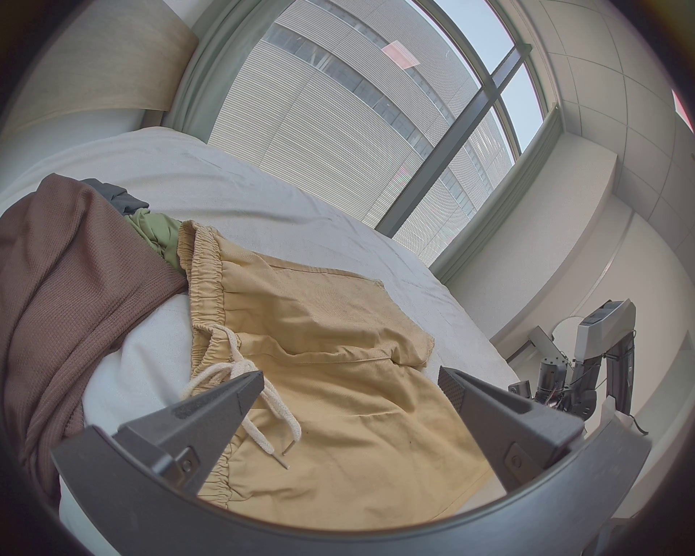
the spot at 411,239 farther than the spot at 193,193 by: 128.3 centimetres.
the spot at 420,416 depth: 23.0 centimetres.
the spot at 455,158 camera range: 117.7 centimetres.
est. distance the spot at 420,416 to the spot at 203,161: 87.4 centimetres.
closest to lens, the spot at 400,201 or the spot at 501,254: The spot at 400,201.
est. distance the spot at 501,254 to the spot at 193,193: 227.4 centimetres.
